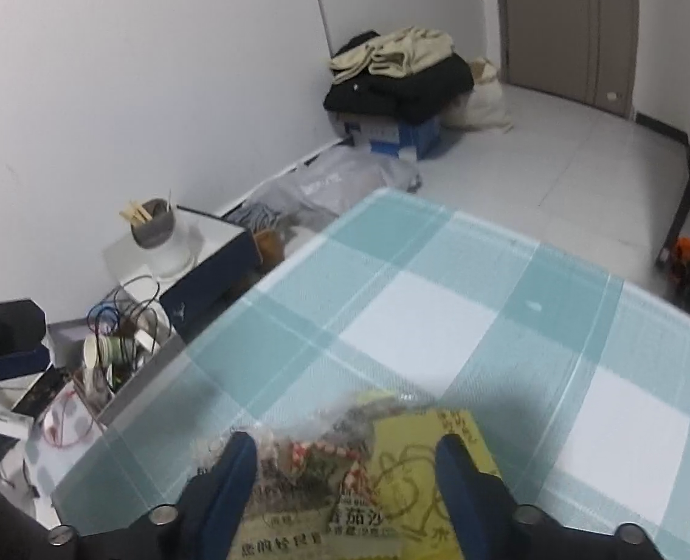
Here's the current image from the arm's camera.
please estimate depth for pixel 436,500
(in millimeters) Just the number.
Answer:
116
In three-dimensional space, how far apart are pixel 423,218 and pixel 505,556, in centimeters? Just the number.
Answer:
25.5
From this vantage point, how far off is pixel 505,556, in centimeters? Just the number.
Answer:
5.6
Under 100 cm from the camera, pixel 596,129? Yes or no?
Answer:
No
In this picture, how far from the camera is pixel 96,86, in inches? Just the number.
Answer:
25.3
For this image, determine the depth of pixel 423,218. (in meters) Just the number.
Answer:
0.287
